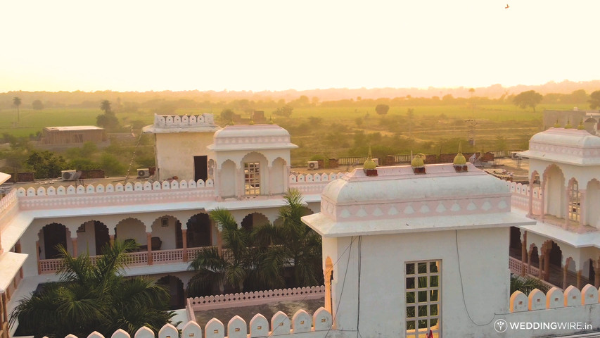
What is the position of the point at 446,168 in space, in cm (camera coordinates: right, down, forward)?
(180, 0, 805)

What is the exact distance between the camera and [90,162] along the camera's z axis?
41500 millimetres

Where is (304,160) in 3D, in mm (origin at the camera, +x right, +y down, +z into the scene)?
(431, -709, 57312)

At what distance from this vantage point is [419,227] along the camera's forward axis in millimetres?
7559

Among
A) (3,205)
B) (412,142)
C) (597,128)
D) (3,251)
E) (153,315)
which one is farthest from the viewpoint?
(412,142)

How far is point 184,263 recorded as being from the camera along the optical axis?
57.5 feet

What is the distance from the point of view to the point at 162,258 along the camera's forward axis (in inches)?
688

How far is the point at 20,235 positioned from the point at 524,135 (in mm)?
71033

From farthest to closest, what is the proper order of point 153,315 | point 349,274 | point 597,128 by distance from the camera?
1. point 597,128
2. point 153,315
3. point 349,274

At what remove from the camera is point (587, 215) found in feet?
46.6

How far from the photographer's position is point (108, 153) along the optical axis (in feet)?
174

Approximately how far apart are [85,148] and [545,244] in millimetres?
48704

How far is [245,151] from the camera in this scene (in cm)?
1780

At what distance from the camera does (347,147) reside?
71.6 m

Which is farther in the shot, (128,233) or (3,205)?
(128,233)

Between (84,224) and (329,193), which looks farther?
(84,224)

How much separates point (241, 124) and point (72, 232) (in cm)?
531

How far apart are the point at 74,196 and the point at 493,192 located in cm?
1249

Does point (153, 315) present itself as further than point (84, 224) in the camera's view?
No

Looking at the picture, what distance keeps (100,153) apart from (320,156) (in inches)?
807

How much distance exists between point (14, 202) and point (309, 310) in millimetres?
8591

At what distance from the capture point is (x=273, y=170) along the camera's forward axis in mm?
18422

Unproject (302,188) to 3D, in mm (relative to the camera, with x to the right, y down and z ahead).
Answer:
(61, 558, 18875)
